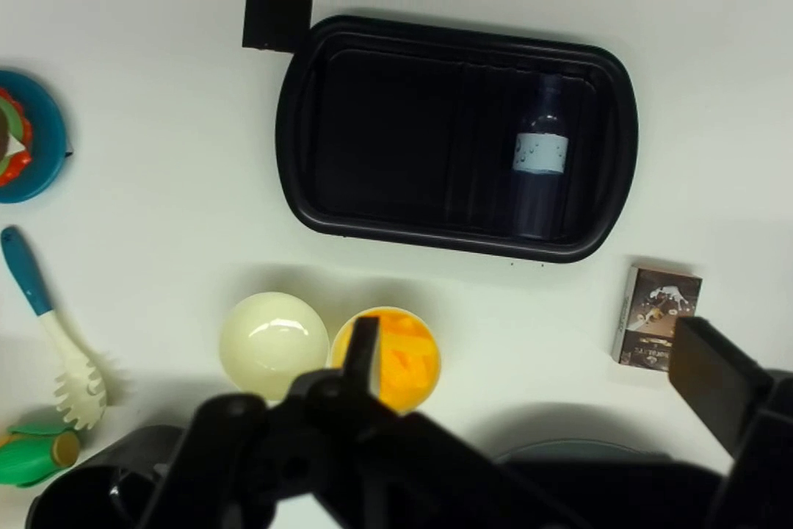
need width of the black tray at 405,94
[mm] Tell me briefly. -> The black tray at 405,94 is approximately 155 millimetres in width.
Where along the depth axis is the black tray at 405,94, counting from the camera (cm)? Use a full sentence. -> Along the camera's viewing axis, the black tray at 405,94 is 40.6 centimetres out.
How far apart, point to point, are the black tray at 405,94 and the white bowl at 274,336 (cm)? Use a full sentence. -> The estimated distance from the white bowl at 274,336 to the black tray at 405,94 is 21.1 centimetres.
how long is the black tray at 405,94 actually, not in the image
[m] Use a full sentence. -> The true length of the black tray at 405,94, not its pixel size, is 0.259 metres.
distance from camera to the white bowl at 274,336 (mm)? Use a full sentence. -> The distance between the lens and the white bowl at 274,336 is 420 millimetres.
